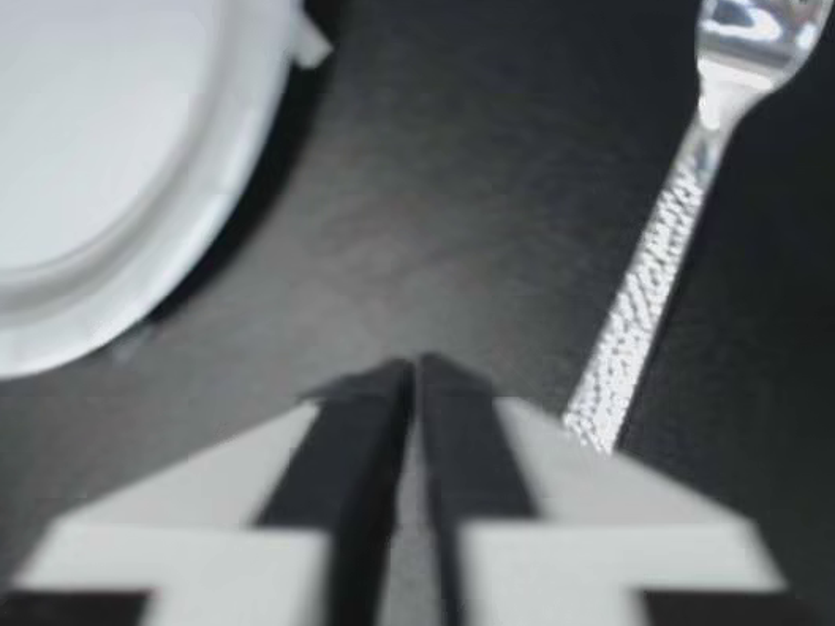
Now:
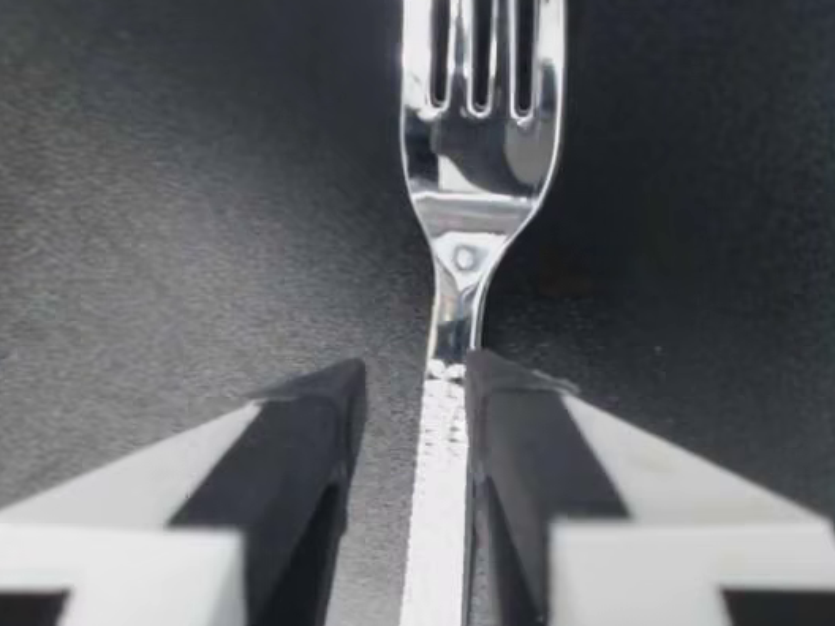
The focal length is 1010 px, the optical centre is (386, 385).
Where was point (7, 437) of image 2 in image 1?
[337, 150]
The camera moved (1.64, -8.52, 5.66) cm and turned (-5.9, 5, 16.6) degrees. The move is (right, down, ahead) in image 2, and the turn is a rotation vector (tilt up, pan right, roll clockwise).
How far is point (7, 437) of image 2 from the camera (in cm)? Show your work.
Same point in image 1: (337, 150)
Lens distortion: small
Corrected for the turn = (337, 150) rotated by (5.9, -5, -16.6) degrees = (163, 73)
Shift in y = 73 - 437 = -364 px
Pixels from centre = 73 - 385 = -312 px
Depth = (focal length · move down - pixels from centre · move ahead) / shift = (1010 · (-8.52) - (-312) · 5.66) / (-364) = (-8605.2 - (-1765.92)) / (-364) = -6839.28 / (-364) = 18.8 cm
